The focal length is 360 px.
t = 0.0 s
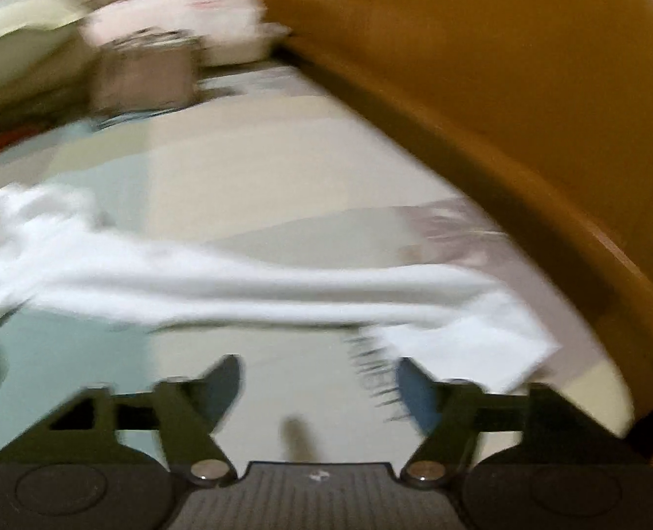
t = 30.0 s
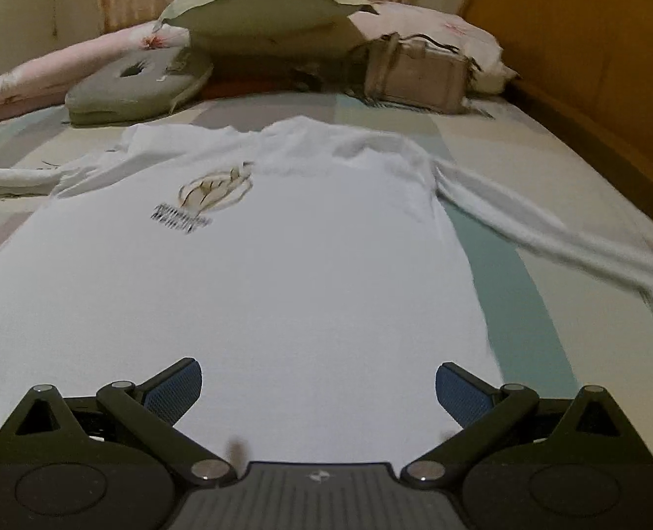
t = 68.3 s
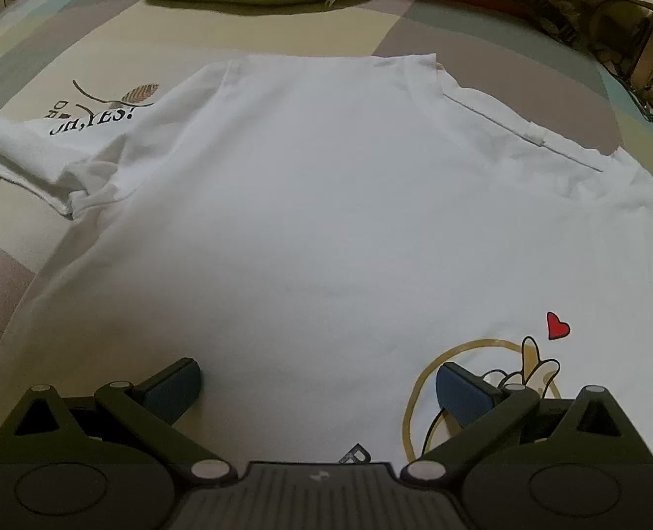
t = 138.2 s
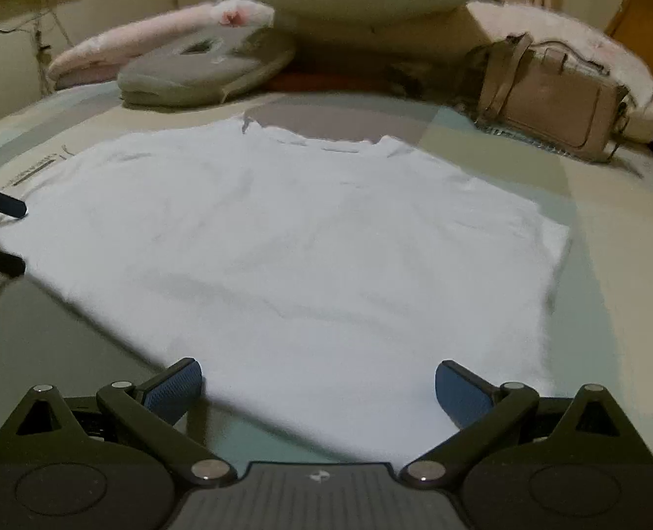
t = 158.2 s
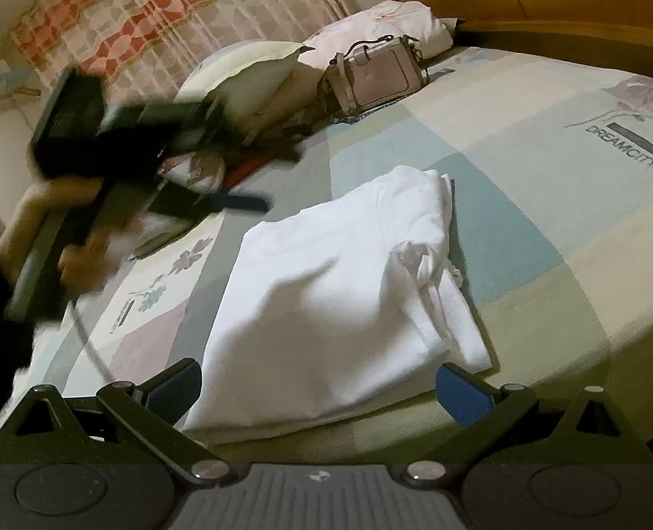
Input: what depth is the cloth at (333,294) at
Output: 0.317 m.
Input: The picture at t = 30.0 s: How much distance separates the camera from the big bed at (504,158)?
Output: 0.486 m.
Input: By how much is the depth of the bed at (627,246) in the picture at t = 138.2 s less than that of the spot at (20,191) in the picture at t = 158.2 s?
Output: 1.591 m.
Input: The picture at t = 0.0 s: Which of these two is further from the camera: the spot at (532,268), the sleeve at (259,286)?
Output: The spot at (532,268).
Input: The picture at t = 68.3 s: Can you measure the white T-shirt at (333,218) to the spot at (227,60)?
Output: 0.179 m.
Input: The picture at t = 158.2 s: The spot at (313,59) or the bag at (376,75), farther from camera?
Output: The spot at (313,59).
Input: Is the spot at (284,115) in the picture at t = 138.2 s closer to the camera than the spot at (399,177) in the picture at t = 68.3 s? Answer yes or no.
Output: No.
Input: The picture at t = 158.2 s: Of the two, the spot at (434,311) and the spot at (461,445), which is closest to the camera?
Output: The spot at (461,445).
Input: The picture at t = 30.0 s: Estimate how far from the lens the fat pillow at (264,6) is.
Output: 0.585 m.
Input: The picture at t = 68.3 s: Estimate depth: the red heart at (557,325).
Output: 0.153 m.
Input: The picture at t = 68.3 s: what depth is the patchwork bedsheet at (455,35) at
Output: 0.290 m.
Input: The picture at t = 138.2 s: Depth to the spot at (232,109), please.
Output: 0.487 m.
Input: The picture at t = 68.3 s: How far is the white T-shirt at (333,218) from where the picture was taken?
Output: 0.178 m.
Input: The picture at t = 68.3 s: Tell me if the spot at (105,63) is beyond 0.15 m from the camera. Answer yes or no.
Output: Yes.
